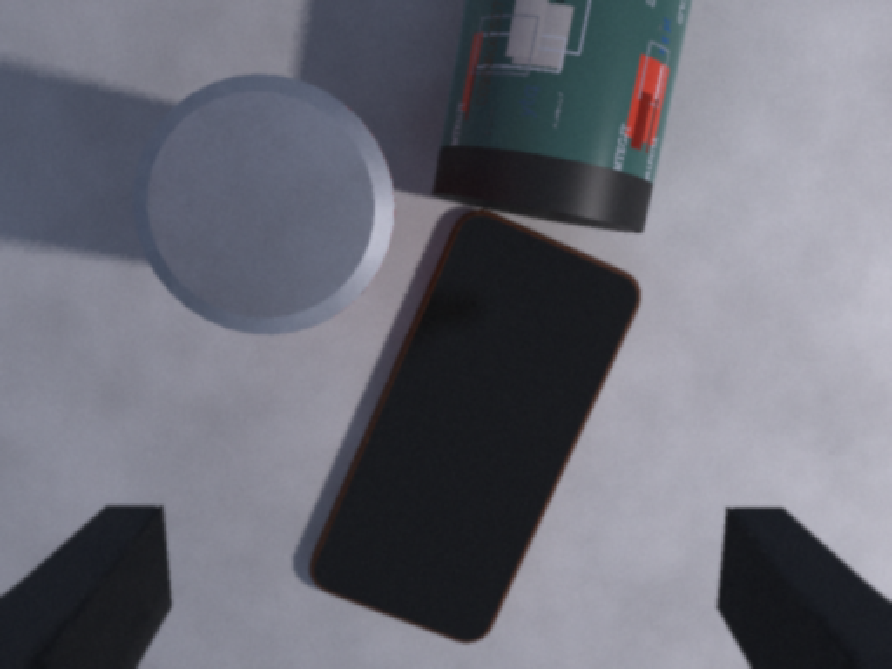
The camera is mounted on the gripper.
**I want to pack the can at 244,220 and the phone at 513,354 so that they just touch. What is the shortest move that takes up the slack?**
~2.0cm.

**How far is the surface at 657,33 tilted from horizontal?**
~35 degrees.

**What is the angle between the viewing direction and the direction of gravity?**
~9 degrees.

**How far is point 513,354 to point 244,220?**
~15.4cm.

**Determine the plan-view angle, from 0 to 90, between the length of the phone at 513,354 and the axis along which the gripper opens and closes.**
~67 degrees.

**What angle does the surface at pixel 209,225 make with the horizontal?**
~0 degrees.

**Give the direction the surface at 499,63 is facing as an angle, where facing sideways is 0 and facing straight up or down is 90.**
~47 degrees.

